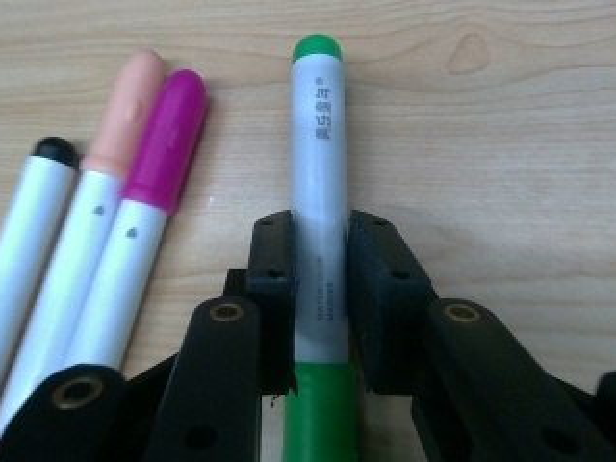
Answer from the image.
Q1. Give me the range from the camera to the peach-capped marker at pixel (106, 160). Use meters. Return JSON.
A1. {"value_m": 0.130}

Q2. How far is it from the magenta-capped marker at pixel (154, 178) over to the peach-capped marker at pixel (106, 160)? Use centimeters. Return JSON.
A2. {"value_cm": 1.8}

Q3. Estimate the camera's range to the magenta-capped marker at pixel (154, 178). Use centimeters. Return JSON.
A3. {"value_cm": 12.4}

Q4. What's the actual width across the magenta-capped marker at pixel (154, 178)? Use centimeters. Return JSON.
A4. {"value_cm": 1.5}

